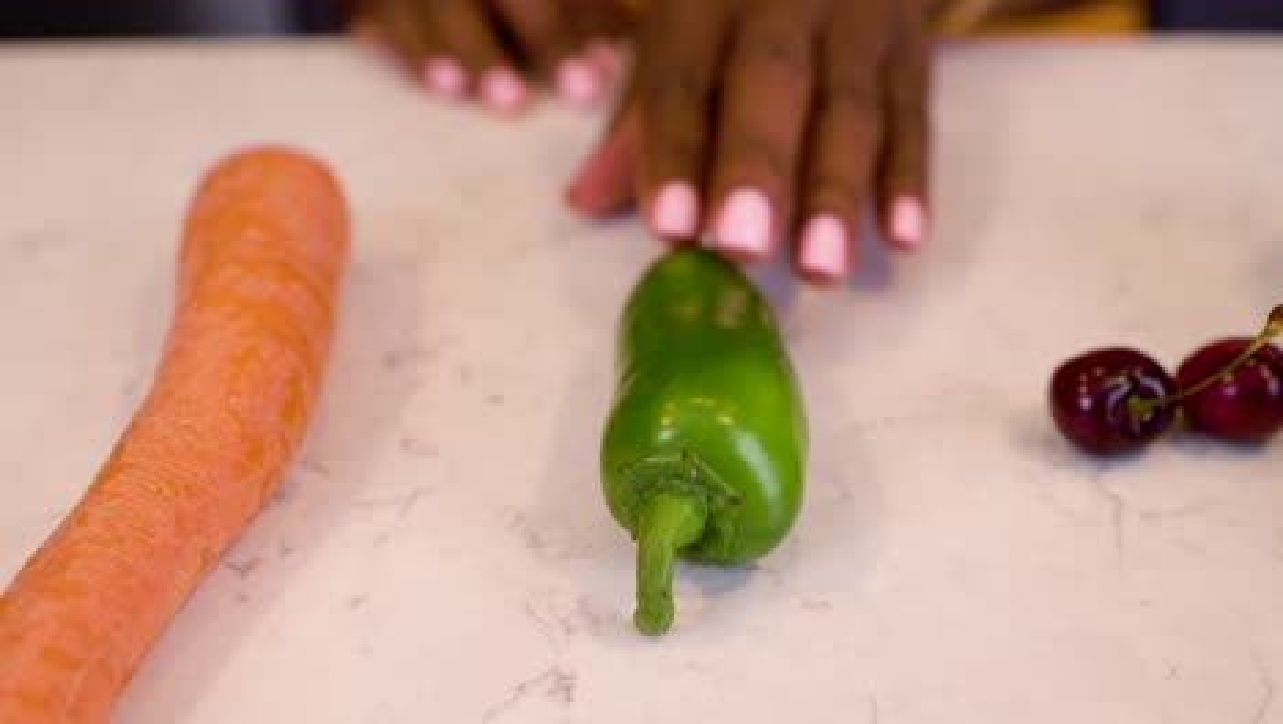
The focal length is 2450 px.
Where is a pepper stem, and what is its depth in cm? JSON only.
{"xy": [662, 549], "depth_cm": 44.0}
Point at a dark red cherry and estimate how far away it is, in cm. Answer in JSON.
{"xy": [1111, 401], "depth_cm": 48.5}
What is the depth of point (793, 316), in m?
0.55
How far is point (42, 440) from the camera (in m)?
0.51
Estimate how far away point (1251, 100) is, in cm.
62.4
